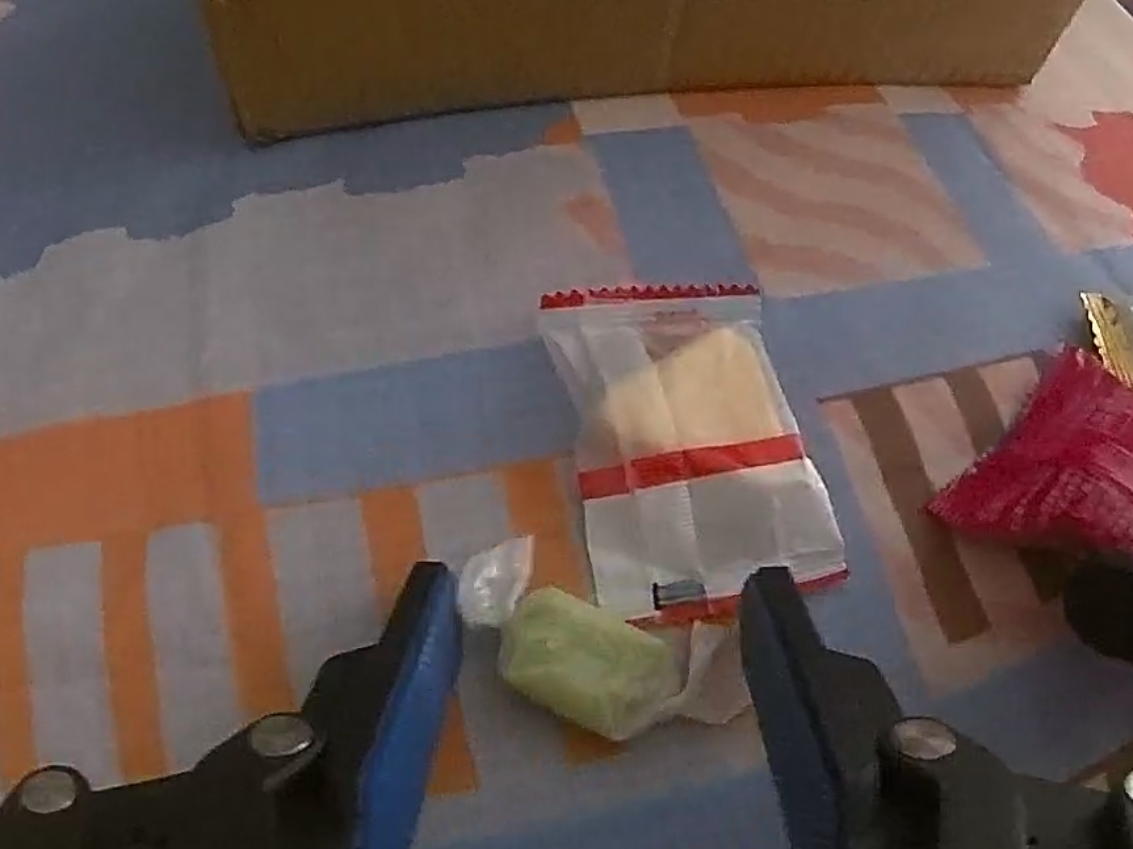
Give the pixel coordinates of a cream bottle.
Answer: I can't spot any cream bottle.
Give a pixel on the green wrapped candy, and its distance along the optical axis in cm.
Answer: x=591, y=663, 11.6 centimeters
